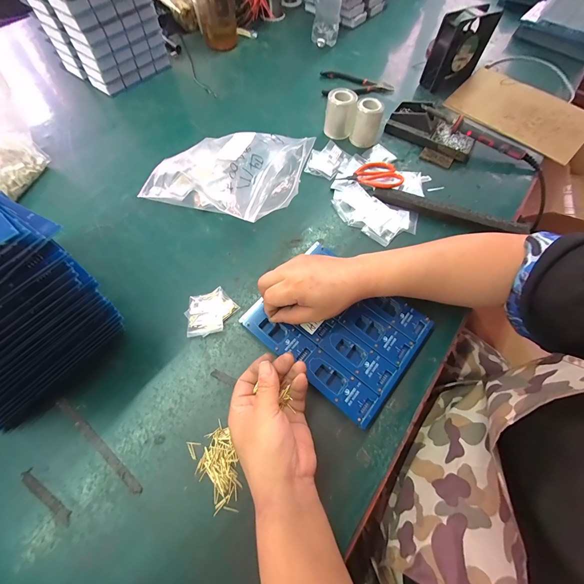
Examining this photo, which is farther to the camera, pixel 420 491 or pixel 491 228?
pixel 491 228

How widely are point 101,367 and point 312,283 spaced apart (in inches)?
10.89

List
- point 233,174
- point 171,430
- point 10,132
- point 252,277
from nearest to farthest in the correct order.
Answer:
1. point 171,430
2. point 233,174
3. point 252,277
4. point 10,132

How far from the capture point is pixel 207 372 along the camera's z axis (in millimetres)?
345

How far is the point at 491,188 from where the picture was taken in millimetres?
487

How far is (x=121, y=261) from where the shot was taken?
40.8cm

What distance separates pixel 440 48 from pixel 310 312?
637 mm

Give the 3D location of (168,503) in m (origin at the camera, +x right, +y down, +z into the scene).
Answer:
(-0.125, 0.213, 0.287)

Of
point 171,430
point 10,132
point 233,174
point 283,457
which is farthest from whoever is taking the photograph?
point 10,132

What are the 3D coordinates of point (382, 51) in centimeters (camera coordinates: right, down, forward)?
(22.3, -59.1, 69.7)

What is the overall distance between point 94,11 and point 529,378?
0.83 m

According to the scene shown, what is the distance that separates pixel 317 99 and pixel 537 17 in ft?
2.11

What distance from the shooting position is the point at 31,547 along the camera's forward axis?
265 mm

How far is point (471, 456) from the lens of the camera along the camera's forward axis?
27.2 cm

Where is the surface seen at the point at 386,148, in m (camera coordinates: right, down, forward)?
(0.182, -0.275, 0.544)

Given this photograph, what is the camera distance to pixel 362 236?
442mm

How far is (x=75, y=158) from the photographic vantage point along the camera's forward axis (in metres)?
0.51

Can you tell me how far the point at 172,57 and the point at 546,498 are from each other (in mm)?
932

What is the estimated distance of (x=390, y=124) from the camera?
0.55m

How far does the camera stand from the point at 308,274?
309 mm

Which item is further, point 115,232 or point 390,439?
point 115,232

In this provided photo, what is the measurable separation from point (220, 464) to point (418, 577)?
0.20m

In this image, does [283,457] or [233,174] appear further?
[233,174]
